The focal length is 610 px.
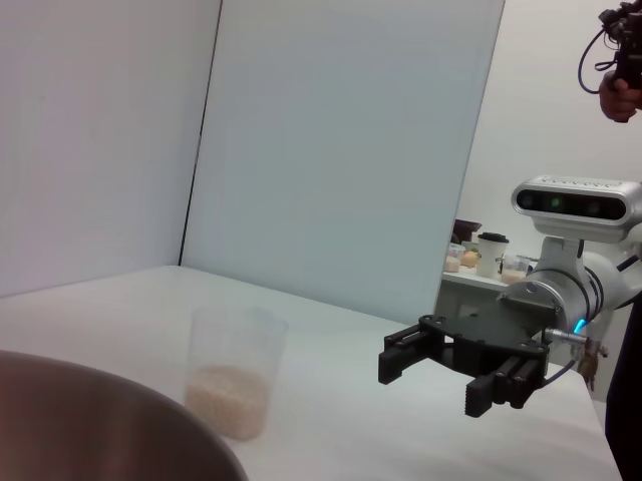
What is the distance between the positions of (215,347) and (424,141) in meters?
0.513

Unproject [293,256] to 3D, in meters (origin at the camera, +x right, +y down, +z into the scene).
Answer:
(-0.030, 0.019, 0.889)

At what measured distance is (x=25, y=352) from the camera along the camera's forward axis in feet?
1.650

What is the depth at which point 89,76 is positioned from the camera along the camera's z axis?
26.51 inches

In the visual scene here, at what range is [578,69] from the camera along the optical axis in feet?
7.810

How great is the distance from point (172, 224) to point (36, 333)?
37.4 centimetres

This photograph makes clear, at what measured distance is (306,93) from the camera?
0.867 m

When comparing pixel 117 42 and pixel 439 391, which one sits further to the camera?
pixel 117 42

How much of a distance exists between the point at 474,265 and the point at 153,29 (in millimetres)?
1399

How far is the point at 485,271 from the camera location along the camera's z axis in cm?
188.8

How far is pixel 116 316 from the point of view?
2.091ft

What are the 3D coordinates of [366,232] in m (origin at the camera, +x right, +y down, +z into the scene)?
(0.073, -0.014, 0.851)

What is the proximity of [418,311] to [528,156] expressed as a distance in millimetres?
1842

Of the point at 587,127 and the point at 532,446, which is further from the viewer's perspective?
the point at 587,127

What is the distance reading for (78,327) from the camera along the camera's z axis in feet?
1.919

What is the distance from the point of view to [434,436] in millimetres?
490

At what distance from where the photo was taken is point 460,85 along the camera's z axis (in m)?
0.797

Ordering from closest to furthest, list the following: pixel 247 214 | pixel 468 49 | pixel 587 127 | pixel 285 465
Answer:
1. pixel 285 465
2. pixel 468 49
3. pixel 247 214
4. pixel 587 127

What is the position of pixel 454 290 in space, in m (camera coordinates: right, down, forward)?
(0.419, 0.141, 1.824)

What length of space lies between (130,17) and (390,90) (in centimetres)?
34.0

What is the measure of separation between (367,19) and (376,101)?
11.1 cm

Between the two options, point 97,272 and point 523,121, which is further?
point 523,121

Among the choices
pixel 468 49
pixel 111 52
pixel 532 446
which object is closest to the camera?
pixel 532 446
